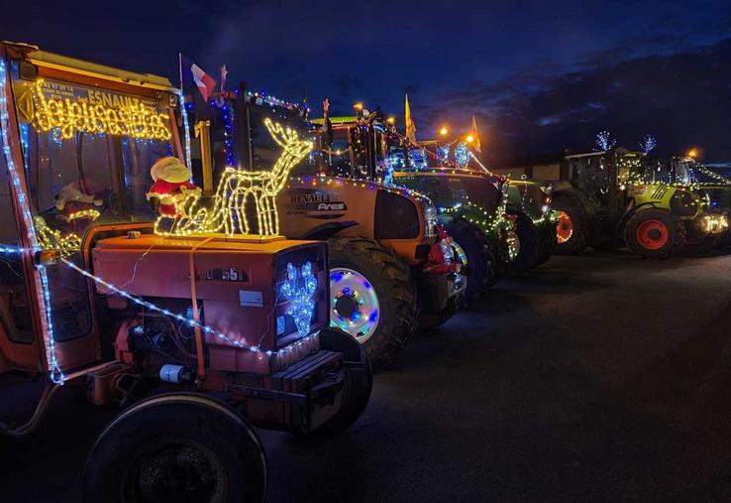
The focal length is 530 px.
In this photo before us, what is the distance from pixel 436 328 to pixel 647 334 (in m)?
2.60

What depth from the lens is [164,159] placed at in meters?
3.73

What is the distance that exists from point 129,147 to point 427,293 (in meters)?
3.36

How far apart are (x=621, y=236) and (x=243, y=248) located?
13.7 m

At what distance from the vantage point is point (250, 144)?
5293mm

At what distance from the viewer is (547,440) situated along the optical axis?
3953mm

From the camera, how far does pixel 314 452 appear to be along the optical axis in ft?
12.5

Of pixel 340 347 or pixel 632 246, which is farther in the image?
pixel 632 246

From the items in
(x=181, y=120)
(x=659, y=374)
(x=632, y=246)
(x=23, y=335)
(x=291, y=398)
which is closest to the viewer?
(x=291, y=398)

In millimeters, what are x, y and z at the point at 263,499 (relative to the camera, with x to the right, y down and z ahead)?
(-508, 1240, 2674)

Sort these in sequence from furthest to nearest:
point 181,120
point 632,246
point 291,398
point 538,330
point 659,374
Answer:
point 632,246
point 538,330
point 659,374
point 181,120
point 291,398

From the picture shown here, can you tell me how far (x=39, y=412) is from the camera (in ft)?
10.7

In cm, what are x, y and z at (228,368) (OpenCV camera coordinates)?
(-81, 69, 316)

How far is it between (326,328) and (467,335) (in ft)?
11.2

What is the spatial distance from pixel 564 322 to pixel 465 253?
66.2 inches

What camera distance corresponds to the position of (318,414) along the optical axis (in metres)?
3.18

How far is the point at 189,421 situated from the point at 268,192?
2021 millimetres

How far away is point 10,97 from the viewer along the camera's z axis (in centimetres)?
312

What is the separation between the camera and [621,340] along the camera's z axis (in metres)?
6.41

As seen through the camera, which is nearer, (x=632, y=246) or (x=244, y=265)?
(x=244, y=265)

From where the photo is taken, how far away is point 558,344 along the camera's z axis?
6336 mm

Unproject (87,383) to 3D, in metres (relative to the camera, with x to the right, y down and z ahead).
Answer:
(-1.79, 0.85, 3.44)

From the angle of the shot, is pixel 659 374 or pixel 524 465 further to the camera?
pixel 659 374
